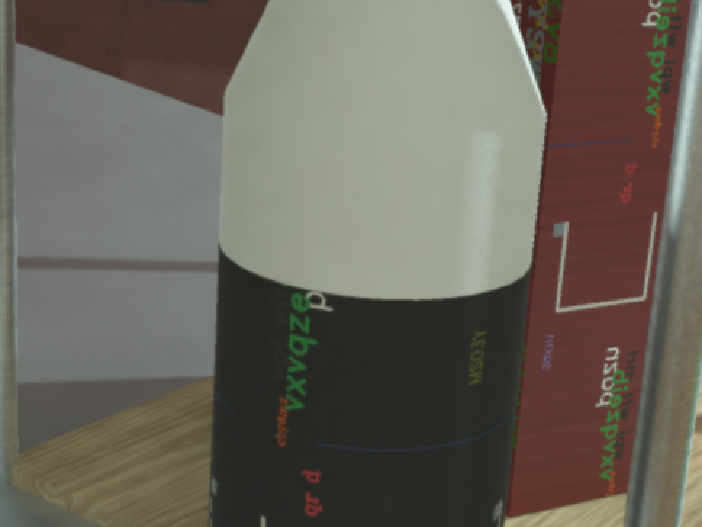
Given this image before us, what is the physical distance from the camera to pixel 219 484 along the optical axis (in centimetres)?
39.2

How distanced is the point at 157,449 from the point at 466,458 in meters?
0.255

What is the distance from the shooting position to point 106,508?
559 millimetres

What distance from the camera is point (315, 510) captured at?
37.1 centimetres

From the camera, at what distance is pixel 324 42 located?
34.8 centimetres

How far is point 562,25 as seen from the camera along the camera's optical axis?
0.513m

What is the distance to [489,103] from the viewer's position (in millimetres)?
351

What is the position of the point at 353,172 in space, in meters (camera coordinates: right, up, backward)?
(0.000, 0.020, -0.345)

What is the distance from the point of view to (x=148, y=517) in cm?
55.5

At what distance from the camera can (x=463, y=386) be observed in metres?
0.367

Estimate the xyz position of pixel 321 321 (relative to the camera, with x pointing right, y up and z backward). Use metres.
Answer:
(-0.007, -0.013, -0.357)

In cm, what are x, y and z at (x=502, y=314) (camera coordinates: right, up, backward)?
(3.5, -1.2, -37.0)

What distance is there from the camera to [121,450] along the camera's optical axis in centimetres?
60.4
